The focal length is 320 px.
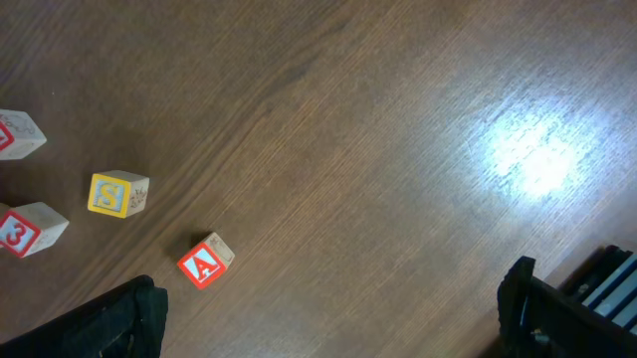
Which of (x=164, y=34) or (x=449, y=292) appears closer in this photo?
(x=164, y=34)

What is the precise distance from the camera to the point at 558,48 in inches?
10.98

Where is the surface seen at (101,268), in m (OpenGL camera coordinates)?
(-0.196, -0.082, -0.292)

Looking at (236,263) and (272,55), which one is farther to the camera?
(236,263)

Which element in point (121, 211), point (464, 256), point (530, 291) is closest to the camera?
point (530, 291)

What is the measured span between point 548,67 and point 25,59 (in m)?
0.449

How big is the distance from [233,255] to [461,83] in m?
0.252

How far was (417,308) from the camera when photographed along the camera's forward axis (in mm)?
305

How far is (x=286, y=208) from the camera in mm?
290

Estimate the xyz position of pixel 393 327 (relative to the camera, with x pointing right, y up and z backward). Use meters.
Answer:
(0.074, -0.143, -0.307)

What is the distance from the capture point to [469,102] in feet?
0.927

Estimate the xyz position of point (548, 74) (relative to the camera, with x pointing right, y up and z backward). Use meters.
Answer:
(0.205, 0.092, -0.281)

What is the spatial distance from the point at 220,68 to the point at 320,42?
8.8 cm

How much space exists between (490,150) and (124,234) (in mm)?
337

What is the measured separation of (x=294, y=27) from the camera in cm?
27.1

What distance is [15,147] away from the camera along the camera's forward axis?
25.6 cm

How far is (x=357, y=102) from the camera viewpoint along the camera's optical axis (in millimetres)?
280

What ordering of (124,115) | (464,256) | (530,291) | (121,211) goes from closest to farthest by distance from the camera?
(530,291), (121,211), (124,115), (464,256)

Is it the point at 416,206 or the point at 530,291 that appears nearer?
the point at 530,291

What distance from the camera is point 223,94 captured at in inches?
10.88

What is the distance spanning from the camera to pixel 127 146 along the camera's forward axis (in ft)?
0.917

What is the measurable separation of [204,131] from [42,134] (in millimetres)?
138

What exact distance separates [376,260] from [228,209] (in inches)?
5.62
